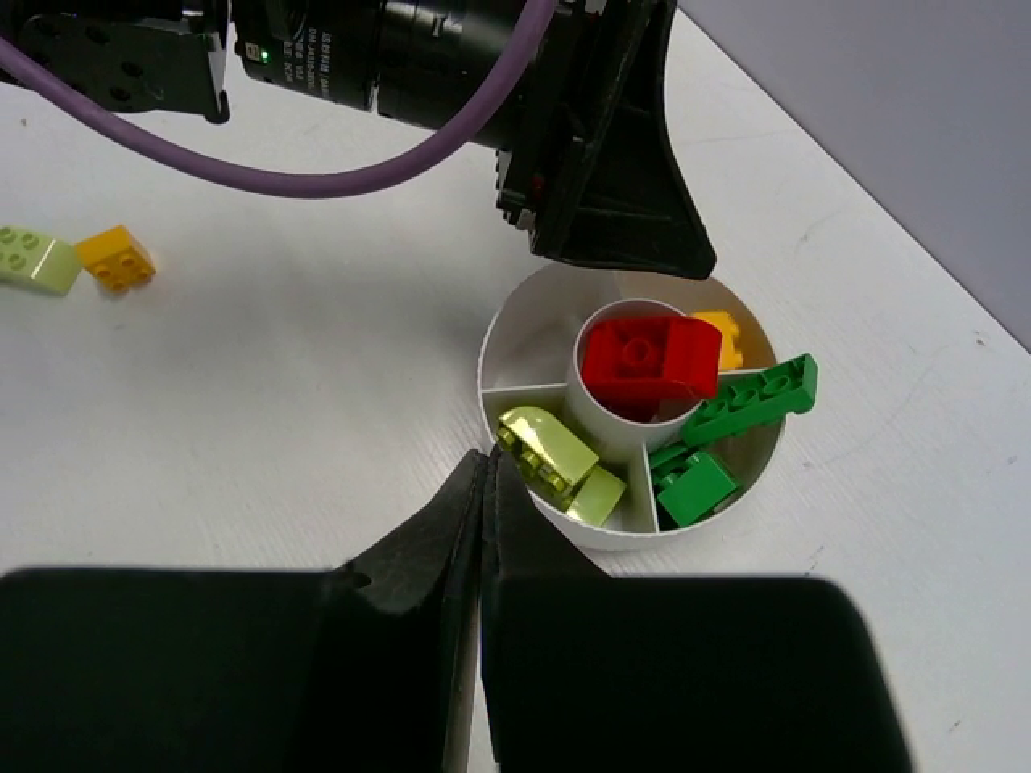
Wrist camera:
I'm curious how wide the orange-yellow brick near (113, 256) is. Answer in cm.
3.4 centimeters

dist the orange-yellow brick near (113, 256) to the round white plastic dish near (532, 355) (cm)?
27.1 centimeters

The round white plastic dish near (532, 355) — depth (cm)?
40.0 centimeters

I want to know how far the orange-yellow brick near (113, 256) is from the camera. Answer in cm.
39.3 centimeters

